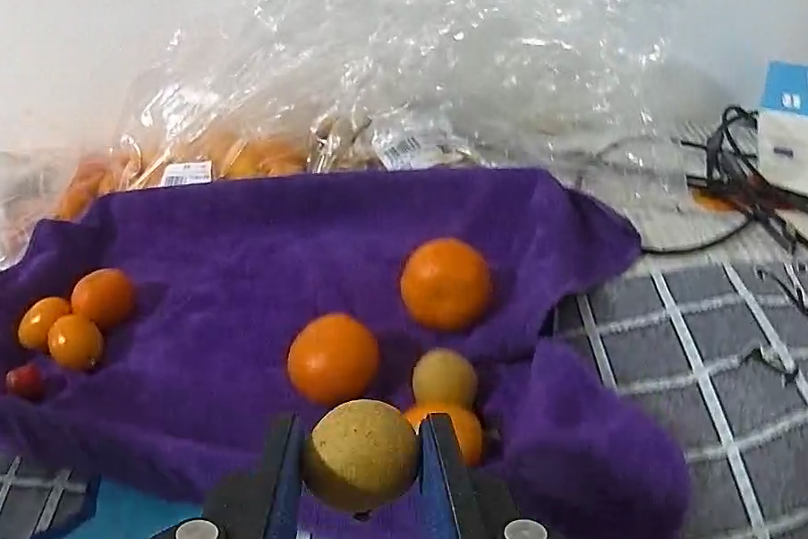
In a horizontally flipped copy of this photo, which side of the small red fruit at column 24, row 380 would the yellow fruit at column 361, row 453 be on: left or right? left
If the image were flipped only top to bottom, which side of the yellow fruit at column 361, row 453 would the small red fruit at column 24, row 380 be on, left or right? left
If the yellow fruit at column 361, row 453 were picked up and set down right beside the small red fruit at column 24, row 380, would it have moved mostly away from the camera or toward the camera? away from the camera
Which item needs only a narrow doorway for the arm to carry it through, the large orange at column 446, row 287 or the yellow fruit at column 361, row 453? the yellow fruit
